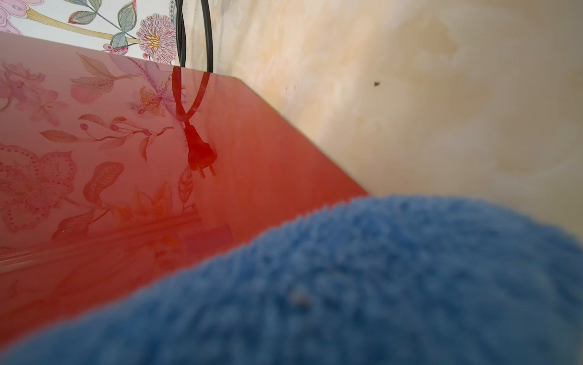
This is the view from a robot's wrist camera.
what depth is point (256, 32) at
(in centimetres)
15.9 cm
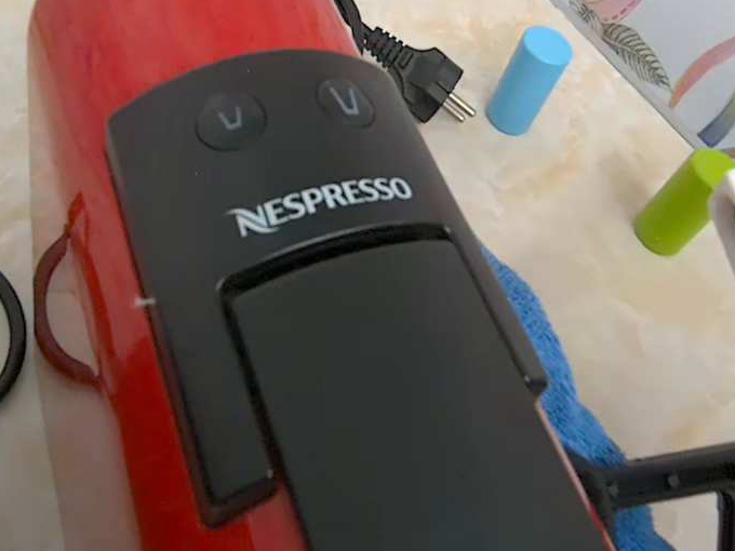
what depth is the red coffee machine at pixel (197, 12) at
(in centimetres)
14.2 cm
